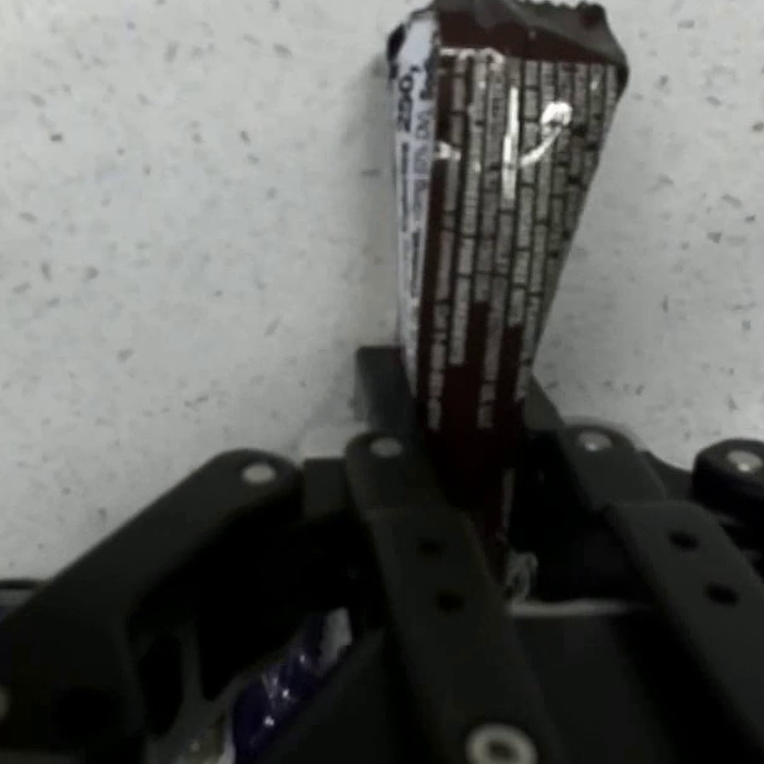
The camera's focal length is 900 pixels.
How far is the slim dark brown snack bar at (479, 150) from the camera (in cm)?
13.0
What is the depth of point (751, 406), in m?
0.17
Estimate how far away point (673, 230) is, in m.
0.16
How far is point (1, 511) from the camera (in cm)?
17.9
